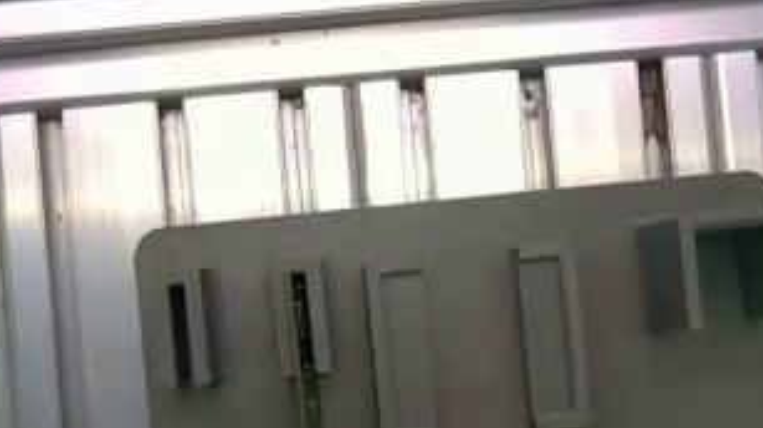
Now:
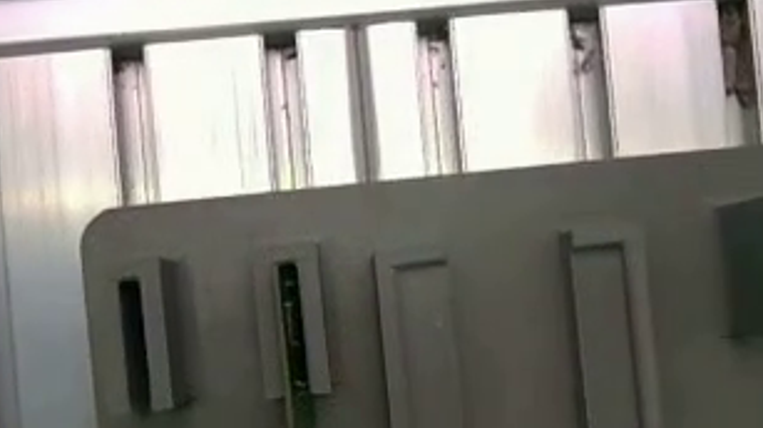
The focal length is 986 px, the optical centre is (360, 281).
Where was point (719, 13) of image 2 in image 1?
[639, 72]
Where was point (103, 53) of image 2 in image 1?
[150, 104]
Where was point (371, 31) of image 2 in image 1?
[363, 86]
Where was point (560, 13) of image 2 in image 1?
[513, 72]
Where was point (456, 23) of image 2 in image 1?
[430, 80]
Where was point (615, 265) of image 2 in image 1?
[552, 273]
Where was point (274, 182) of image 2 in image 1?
[286, 207]
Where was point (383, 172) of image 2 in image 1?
[372, 199]
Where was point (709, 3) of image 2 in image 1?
[631, 64]
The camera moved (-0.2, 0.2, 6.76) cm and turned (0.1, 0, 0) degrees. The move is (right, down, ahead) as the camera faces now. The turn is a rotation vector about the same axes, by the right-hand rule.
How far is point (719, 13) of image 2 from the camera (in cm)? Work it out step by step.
In image 1: (639, 72)
Lens distortion: small
Corrected for the turn = (639, 72) rotated by (-0.1, 0, 0) degrees = (639, 74)
Parallax in x = 639 - 719 = -80 px
Pixels from centre = 639 - 360 = 279 px
Depth = (focal length * move right - pixels from centre * move ahead) / parallax = (986 * (-0.2) - 279 * 6.76) / (-80) = (-197.2 - 1886.04) / (-80) = -2083.24 / (-80) = 26.0 cm
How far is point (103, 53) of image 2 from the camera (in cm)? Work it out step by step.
In image 1: (150, 104)
Lens distortion: small
Corrected for the turn = (150, 104) rotated by (-0.1, 0, 0) degrees = (150, 106)
Parallax in y = 106 - 53 = 53 px
Pixels from centre = 106 - 281 = -175 px
Depth = (focal length * move down - pixels from centre * move ahead) / parallax = (986 * 0.2 - (-175) * 6.76) / 53 = (197.2 - (-1183)) / 53 = 1380.2 / 53 = 26.0 cm
